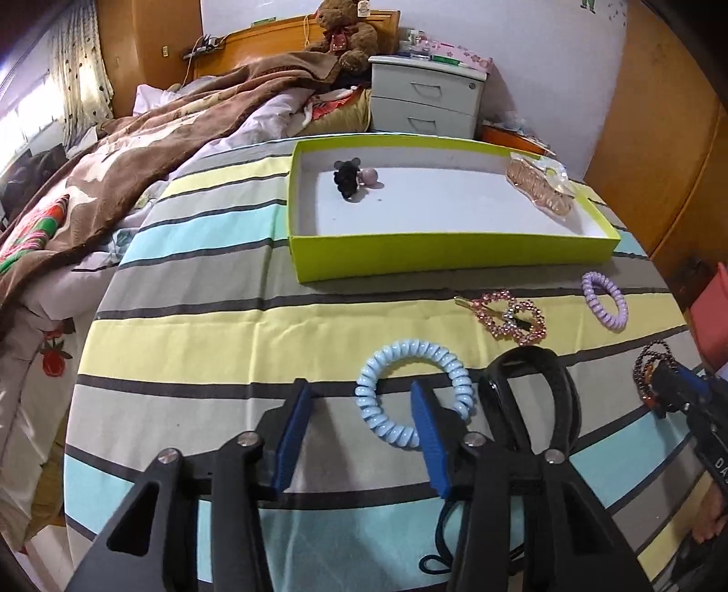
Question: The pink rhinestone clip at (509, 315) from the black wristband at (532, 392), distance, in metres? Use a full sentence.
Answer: The pink rhinestone clip at (509, 315) and the black wristband at (532, 392) sit about 0.046 metres from each other.

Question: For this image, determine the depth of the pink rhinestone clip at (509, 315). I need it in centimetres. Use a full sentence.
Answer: Along the camera's viewing axis, the pink rhinestone clip at (509, 315) is 14.4 centimetres out.

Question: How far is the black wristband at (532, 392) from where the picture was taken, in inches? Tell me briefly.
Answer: The depth of the black wristband at (532, 392) is 4.9 inches.

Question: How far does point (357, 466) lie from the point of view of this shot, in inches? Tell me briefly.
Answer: The distance from the camera to point (357, 466) is 4.2 inches.

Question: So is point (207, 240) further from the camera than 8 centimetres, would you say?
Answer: yes

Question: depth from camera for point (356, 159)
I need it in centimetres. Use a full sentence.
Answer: Relative to the camera, point (356, 159) sits at a depth of 21.2 centimetres.

